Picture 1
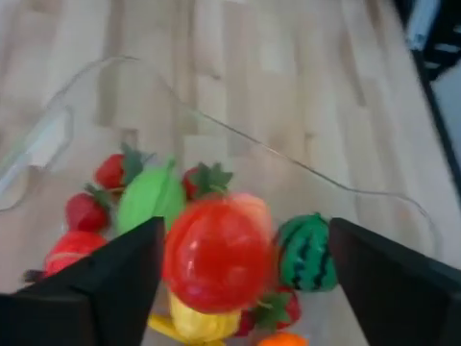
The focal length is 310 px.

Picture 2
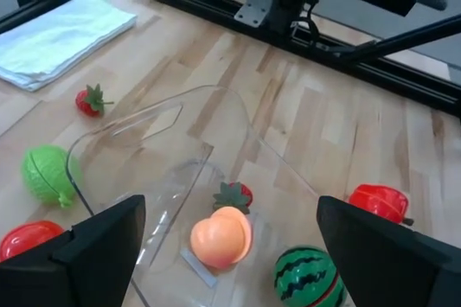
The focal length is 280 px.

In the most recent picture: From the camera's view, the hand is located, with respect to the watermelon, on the left.
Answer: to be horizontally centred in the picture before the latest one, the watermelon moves left.
